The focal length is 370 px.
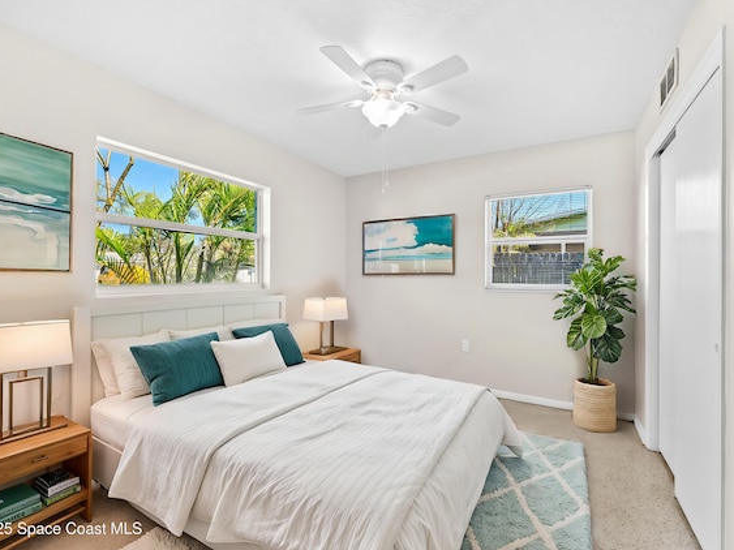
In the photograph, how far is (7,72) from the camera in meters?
2.14

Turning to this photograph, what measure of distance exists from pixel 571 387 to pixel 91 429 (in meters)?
3.82

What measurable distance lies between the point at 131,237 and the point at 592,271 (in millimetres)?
3685

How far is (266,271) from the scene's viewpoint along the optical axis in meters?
3.84

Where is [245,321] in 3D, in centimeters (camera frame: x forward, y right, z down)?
(345, -109, 42)

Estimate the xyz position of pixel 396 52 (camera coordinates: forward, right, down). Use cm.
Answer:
(220, 18, -130)

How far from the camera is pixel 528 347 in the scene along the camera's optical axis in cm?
373

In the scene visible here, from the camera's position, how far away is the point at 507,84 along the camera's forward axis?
2.53 metres

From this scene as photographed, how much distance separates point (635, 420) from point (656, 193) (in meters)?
1.94

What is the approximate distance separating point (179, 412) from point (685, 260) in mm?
2925

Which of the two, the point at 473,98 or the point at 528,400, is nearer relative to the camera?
the point at 473,98

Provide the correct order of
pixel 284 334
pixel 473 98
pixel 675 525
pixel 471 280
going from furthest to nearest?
1. pixel 471 280
2. pixel 284 334
3. pixel 473 98
4. pixel 675 525

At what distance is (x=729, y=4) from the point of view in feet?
4.49

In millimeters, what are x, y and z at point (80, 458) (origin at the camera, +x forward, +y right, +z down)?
(2130, -1575, 1009)

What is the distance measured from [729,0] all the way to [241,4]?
2.08 m

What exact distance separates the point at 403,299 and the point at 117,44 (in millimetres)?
3361

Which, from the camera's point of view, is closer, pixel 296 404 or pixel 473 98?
pixel 296 404

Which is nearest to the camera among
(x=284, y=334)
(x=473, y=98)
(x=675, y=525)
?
(x=675, y=525)

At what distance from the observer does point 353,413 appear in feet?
6.87

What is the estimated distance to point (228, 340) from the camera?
293cm

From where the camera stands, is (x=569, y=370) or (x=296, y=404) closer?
(x=296, y=404)

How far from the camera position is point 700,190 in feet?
5.80

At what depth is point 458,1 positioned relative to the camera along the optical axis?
180 centimetres
